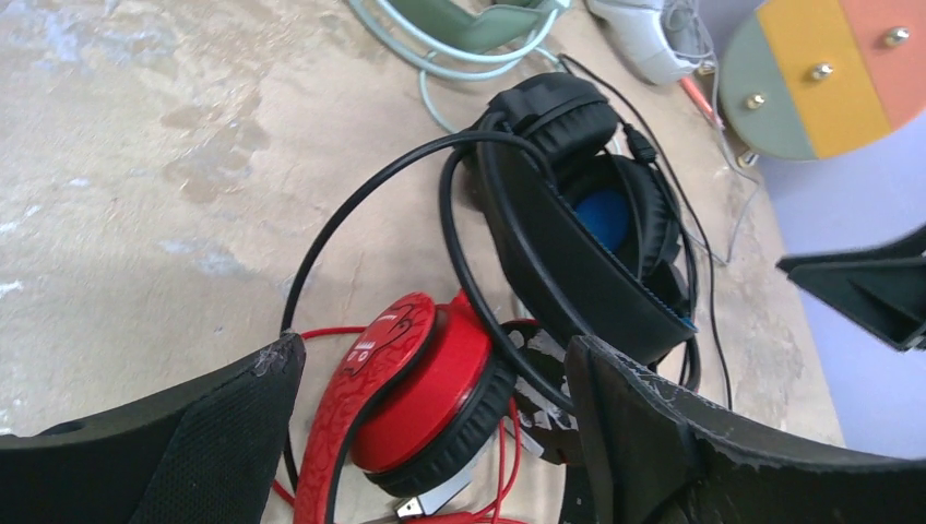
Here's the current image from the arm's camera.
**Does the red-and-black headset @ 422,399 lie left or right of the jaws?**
Left.

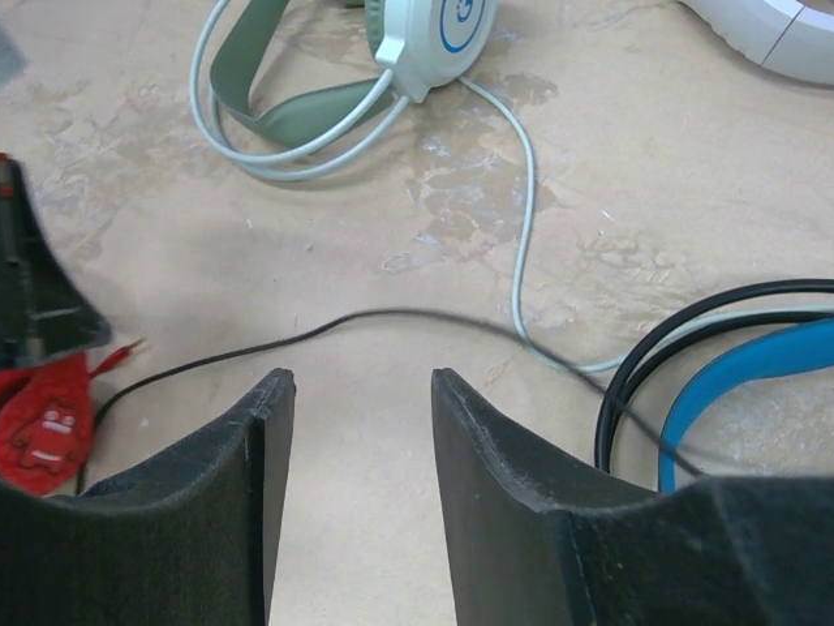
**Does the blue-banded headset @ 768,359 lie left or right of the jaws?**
Right.

